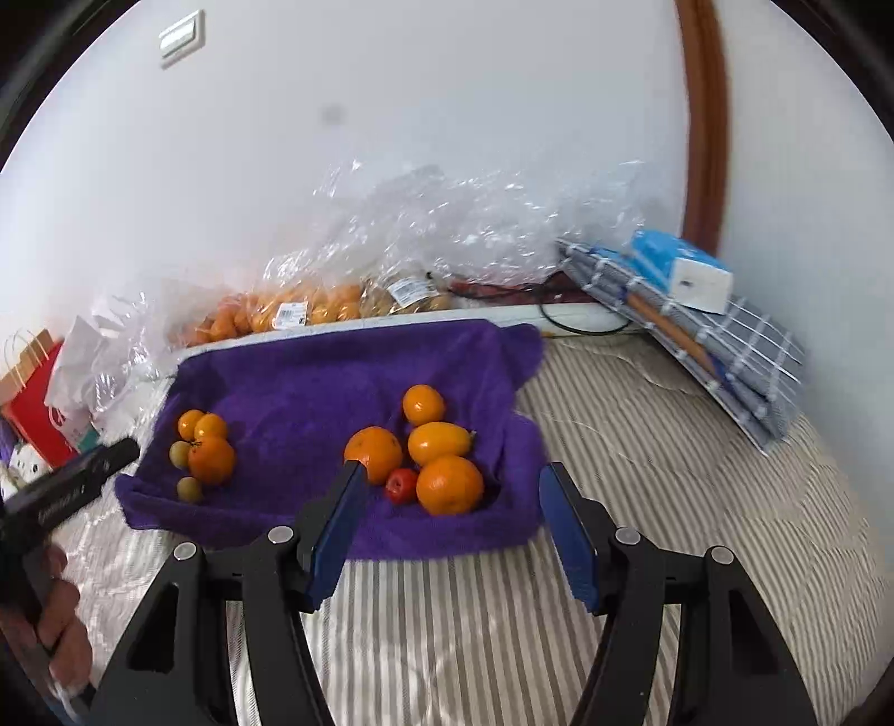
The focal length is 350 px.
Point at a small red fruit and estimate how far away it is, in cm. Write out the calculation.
Location: (402, 479)
Edges: (401, 468), (401, 504)
Size in pixels = 504 − 468 = 36 px
Real size ≈ 2.3 cm
Distance from the camera = focal length × real size / size in pixels = 350 × 2.3 / 36 = 22.4 cm
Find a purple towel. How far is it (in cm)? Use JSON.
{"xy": [293, 399], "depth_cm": 30.9}
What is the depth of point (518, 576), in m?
0.180
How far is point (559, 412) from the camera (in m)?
0.280
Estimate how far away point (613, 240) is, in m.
0.426
